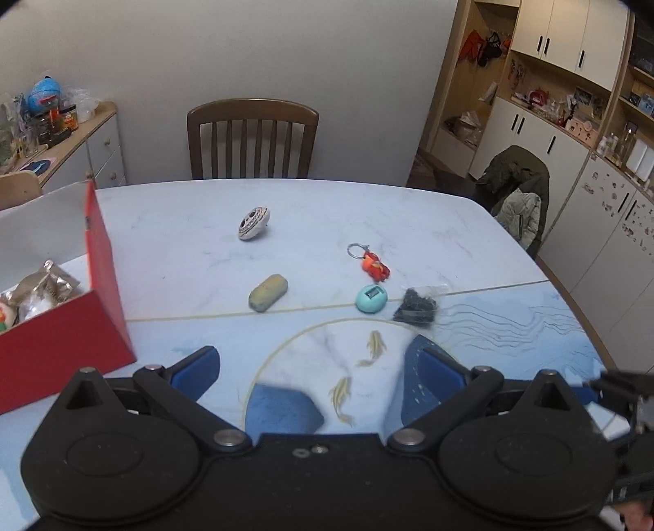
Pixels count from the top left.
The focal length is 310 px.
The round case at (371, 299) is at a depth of 35 centimeters.
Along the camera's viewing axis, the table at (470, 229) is 55 centimeters out.
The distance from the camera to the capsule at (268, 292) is 34 centimeters.
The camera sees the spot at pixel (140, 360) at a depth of 26 centimeters.
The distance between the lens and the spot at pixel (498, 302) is 41 centimeters.
